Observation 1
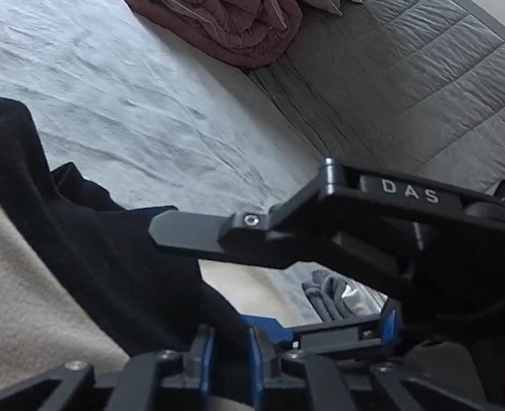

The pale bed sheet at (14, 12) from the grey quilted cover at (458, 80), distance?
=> 97.0 cm
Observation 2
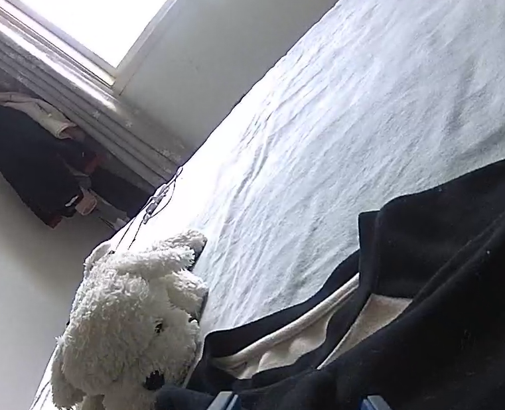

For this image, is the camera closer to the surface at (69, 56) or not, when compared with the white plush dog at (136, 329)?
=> nope
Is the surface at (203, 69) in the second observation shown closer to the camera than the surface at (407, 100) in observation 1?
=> nope
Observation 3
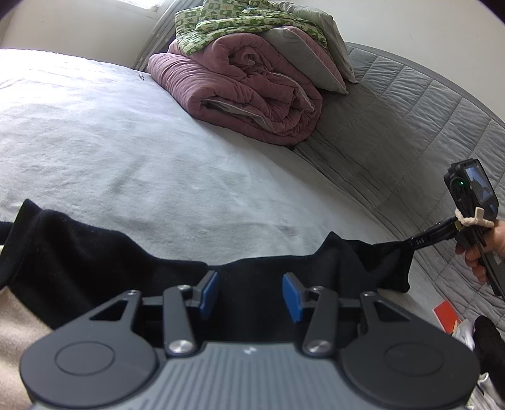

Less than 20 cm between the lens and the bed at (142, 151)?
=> nope
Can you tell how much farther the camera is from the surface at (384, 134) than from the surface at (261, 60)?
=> 9.3 cm
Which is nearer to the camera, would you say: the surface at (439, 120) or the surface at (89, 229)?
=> the surface at (89, 229)
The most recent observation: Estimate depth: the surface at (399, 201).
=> 61.0 cm
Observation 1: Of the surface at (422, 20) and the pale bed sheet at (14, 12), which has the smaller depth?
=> the pale bed sheet at (14, 12)
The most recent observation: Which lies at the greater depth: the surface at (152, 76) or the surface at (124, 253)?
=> the surface at (152, 76)
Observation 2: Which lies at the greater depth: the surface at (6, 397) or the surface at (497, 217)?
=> the surface at (6, 397)
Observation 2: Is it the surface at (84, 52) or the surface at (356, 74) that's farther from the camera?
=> the surface at (84, 52)
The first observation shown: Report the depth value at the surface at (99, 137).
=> 32.9 cm
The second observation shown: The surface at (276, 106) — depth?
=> 83.3 cm
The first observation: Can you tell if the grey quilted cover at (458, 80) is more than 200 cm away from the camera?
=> nope
